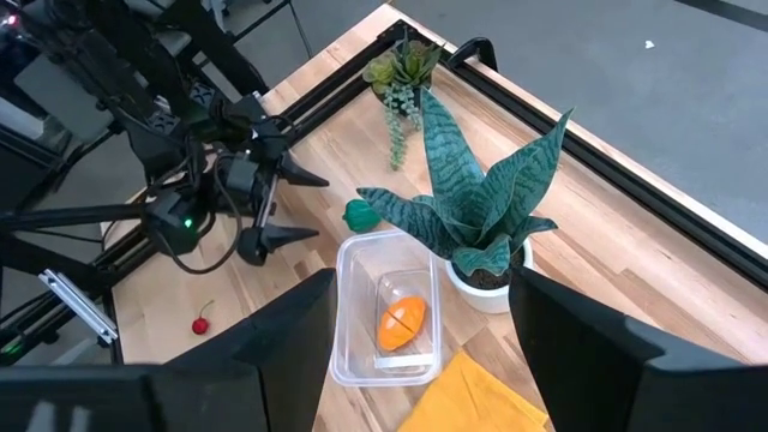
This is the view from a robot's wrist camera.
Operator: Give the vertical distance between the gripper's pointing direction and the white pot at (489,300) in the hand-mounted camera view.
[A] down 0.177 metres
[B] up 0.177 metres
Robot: [A]
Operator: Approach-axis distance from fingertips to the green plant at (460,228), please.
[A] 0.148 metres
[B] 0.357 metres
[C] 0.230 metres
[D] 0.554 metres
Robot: [C]
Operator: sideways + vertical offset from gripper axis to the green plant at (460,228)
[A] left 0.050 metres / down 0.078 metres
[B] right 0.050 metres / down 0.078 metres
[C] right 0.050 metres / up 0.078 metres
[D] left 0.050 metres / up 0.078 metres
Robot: [B]
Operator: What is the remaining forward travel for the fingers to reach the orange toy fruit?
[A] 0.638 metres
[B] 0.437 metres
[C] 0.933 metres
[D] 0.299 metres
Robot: [D]
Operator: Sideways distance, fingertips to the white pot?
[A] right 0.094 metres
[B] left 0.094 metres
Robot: [A]
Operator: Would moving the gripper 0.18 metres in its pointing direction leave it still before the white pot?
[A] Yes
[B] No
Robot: [A]
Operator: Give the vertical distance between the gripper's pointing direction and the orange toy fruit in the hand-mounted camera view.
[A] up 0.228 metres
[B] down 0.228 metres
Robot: [B]
